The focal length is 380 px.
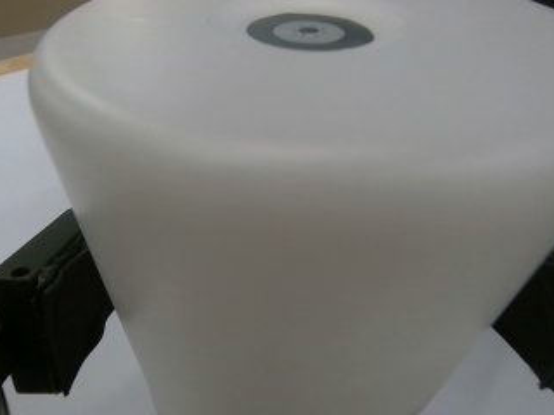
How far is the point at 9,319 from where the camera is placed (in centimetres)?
6.4

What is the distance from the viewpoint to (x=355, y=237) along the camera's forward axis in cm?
4.8

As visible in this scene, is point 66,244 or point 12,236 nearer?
point 66,244

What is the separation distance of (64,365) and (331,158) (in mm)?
67

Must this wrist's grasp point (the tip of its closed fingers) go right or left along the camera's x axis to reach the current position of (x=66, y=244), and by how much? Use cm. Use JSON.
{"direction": "left", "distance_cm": 4.3}

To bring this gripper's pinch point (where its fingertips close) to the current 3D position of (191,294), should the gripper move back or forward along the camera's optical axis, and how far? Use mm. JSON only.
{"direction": "back", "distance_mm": 56}

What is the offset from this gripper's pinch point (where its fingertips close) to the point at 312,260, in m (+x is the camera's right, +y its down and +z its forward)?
(0.004, 0.005, -0.062)

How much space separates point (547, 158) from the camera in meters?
0.047

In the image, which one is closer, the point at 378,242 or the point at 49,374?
the point at 378,242

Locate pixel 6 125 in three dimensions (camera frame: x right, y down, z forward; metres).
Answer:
(-0.207, -0.063, 0.270)

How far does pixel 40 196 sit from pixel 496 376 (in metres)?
0.253

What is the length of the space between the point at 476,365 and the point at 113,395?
0.152 meters

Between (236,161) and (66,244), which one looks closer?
(236,161)

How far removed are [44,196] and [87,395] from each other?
5.13 inches

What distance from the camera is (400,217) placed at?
1.87 inches

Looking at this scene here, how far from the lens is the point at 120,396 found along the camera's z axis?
0.141 m

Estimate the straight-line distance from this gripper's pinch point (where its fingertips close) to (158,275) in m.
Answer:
0.059

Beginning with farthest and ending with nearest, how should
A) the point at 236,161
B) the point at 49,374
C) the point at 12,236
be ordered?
the point at 12,236 → the point at 49,374 → the point at 236,161

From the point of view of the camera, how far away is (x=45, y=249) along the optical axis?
71 mm

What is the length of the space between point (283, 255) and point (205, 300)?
15 millimetres

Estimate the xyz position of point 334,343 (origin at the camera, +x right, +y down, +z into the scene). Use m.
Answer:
(0.009, 0.021, 0.058)

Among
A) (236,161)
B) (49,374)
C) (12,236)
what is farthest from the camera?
(12,236)

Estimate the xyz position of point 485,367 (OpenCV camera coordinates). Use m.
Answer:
(0.089, 0.069, 0.167)

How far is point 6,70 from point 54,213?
0.933ft

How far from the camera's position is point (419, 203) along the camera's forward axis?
0.155 feet

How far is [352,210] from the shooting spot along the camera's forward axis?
47 millimetres

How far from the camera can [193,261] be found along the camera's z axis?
0.172 feet
